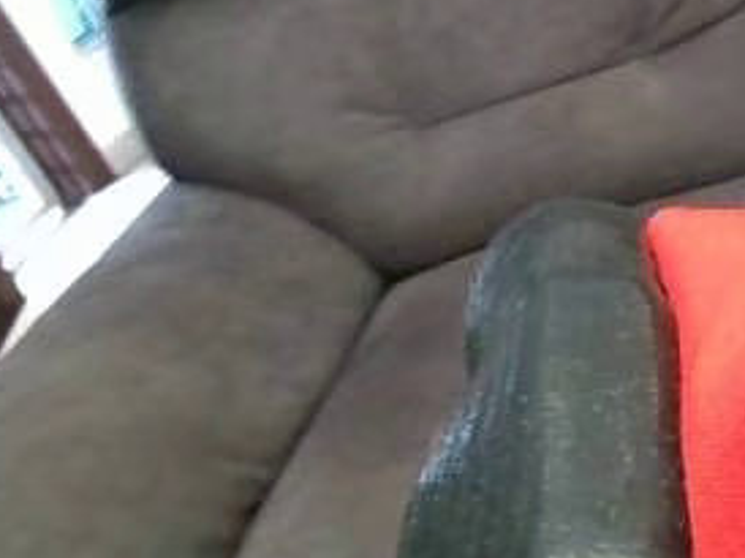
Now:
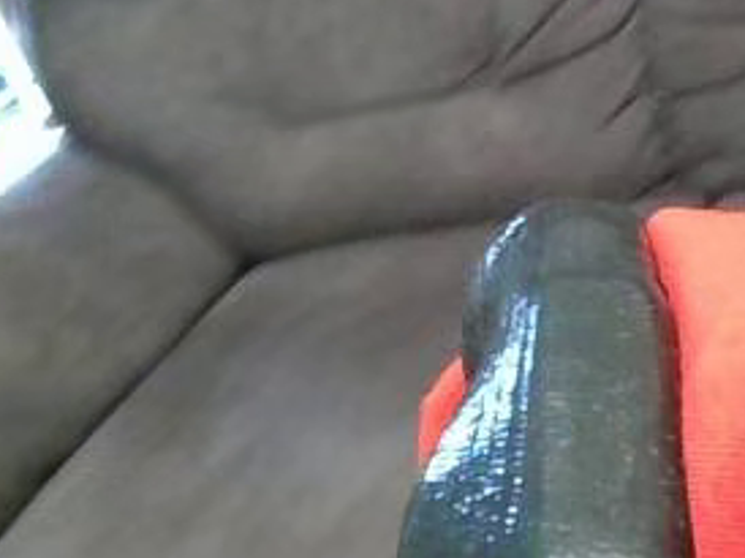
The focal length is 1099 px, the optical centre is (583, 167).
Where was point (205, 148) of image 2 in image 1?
[339, 161]
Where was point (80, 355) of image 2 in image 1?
[258, 385]
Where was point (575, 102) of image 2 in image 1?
[738, 61]
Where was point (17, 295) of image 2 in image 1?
[180, 330]
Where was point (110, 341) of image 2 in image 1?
[284, 368]
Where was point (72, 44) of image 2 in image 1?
[176, 74]
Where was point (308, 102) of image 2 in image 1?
[450, 97]
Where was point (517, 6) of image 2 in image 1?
out of view
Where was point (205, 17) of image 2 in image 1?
[328, 23]
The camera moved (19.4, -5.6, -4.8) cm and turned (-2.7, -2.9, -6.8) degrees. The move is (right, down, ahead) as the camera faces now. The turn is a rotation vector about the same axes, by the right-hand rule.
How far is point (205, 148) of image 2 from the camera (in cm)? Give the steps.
Match in image 1: (339, 161)
Lens distortion: small
Corrected for the turn = (339, 161) rotated by (2.7, 2.9, 6.8) degrees = (402, 84)
Parallax in x = 402 - 205 = 197 px
Pixels from centre = 402 - 583 = -181 px
Depth = (focal length * move right - pixels from centre * move ahead) / parallax = (1099 * 19.4 - (-181) * (-4.8)) / 197 = (21320.6 - 868.8) / 197 = 20451.8 / 197 = 103.8 cm
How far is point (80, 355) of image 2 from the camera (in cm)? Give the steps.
Match in image 1: (258, 385)
Lens distortion: small
Corrected for the turn = (258, 385) rotated by (2.7, 2.9, 6.8) degrees = (300, 293)
Parallax in x = 300 - 80 = 220 px
Pixels from centre = 300 - 583 = -283 px
Depth = (focal length * move right - pixels from centre * move ahead) / parallax = (1099 * 19.4 - (-283) * (-4.8)) / 220 = (21320.6 - 1358.4) / 220 = 19962.2 / 220 = 90.7 cm
